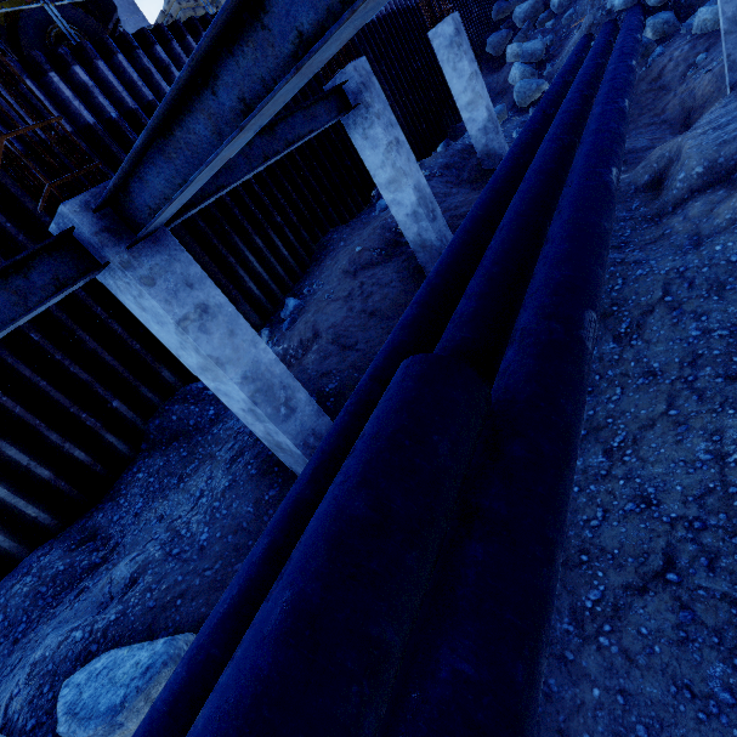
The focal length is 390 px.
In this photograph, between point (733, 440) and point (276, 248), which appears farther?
point (276, 248)

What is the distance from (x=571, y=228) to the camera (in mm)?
4217

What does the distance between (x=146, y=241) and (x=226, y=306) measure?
0.92 meters

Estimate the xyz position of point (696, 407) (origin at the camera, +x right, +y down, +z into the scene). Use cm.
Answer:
(346, 41, 413)

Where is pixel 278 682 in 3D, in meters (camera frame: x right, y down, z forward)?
(-0.33, 1.17, 1.42)

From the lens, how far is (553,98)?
1029cm

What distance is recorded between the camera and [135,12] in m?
32.0

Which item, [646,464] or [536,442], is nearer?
[536,442]

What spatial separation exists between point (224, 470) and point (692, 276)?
7.21 metres

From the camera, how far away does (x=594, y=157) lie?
5.43m

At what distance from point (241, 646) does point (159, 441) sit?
656cm

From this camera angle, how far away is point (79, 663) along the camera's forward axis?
4.21 metres

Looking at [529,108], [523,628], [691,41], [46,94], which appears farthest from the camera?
[529,108]

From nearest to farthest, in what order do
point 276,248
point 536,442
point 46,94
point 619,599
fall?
point 536,442
point 619,599
point 46,94
point 276,248

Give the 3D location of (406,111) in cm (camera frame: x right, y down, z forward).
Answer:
(150, -1039, 1584)

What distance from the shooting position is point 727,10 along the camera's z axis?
7.31m

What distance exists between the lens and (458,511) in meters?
2.34

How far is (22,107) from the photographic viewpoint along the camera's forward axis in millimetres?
3114

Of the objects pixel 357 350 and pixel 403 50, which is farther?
pixel 403 50

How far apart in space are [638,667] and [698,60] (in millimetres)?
14955

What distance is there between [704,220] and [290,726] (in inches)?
313

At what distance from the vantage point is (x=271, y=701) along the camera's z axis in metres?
1.39

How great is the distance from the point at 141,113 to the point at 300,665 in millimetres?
10204
